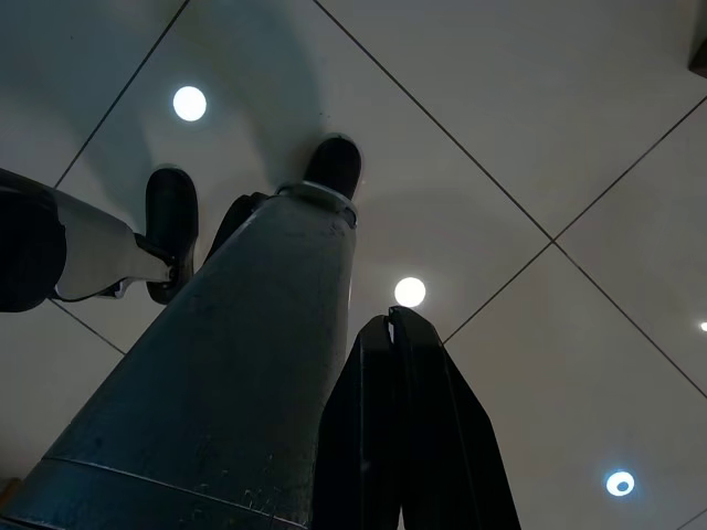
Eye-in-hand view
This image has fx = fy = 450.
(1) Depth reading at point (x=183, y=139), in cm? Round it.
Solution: Somewhere near 58 centimeters.
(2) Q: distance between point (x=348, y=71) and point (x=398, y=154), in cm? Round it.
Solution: Straight line: 12 centimeters.
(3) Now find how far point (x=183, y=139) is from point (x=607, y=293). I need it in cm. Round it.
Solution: Somewhere around 62 centimeters.
